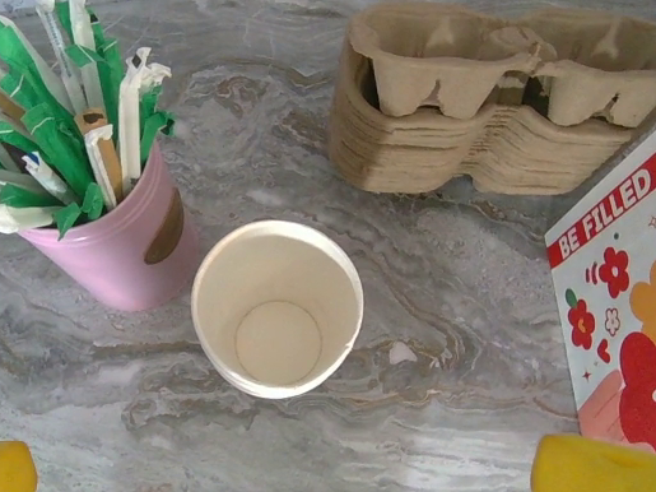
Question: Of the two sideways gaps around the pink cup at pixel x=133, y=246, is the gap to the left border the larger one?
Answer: no

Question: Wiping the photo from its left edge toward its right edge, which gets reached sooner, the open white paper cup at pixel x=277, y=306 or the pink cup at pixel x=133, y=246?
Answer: the pink cup

